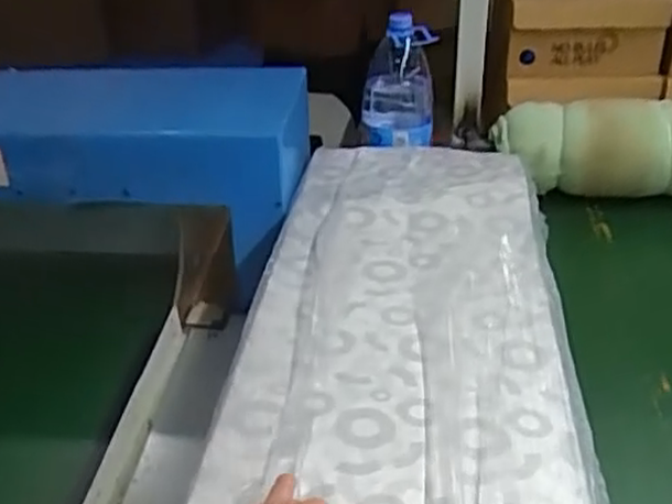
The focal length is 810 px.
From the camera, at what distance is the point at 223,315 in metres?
1.041

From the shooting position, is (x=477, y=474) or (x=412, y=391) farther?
(x=412, y=391)

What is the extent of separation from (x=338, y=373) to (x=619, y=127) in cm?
71.5

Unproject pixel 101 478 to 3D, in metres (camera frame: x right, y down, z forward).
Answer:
(-0.227, 0.220, 0.763)

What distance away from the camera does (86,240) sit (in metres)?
1.216

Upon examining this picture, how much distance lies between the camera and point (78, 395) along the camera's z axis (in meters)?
1.291

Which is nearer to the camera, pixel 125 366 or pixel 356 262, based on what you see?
pixel 356 262

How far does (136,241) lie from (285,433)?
627 millimetres

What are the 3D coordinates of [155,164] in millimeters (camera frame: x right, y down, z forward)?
(-223, -106, 1004)

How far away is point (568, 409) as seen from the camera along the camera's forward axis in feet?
2.227

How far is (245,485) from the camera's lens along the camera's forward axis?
0.581 meters

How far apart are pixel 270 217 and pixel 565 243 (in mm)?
477

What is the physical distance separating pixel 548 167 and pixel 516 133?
2.81 inches

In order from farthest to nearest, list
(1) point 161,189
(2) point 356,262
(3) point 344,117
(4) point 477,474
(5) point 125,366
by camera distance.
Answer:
(3) point 344,117 → (5) point 125,366 → (1) point 161,189 → (2) point 356,262 → (4) point 477,474

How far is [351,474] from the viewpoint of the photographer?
59.9 centimetres

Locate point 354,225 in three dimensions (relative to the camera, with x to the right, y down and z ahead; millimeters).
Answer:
(21, -30, 978)

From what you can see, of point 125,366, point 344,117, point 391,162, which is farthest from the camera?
point 344,117

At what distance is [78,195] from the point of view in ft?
3.403

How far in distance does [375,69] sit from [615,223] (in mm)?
434

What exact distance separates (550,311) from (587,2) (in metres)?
0.760

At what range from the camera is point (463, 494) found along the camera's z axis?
1.918 feet

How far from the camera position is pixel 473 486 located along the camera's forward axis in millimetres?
593

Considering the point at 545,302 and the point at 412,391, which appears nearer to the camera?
the point at 412,391
